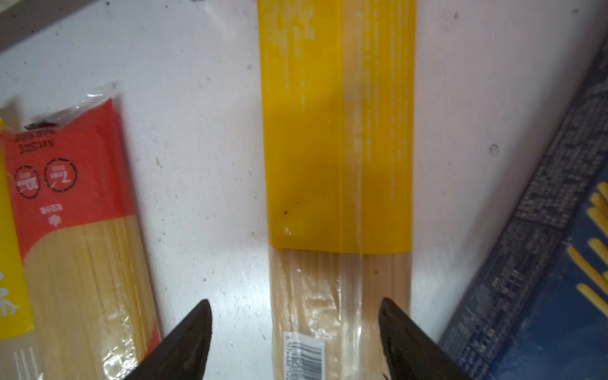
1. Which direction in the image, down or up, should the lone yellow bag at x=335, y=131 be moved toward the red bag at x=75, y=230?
down
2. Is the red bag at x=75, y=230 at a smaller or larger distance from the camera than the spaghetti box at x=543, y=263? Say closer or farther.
farther
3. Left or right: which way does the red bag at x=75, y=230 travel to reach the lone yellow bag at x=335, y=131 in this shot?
right
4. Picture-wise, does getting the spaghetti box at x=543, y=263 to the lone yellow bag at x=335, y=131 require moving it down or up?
up
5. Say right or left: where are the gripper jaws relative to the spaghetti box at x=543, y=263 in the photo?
left
